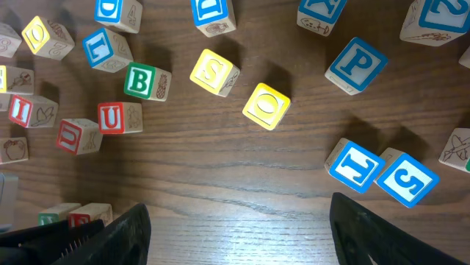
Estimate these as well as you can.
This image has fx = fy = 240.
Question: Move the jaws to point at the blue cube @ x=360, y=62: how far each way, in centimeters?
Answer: right 9.2 centimetres, up 4.5 centimetres

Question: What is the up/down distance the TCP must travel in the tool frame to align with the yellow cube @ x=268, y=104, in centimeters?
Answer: up 1.1 centimetres

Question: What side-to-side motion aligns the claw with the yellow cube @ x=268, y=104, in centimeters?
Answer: right 2.8 centimetres

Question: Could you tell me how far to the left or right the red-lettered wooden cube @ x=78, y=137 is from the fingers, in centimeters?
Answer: left 15.8 centimetres

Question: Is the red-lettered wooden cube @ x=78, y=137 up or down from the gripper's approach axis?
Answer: down

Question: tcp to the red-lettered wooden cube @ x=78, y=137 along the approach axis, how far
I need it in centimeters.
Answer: 14.5 centimetres

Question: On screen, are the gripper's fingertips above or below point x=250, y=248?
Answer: above

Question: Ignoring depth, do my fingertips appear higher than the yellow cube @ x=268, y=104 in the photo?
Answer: no

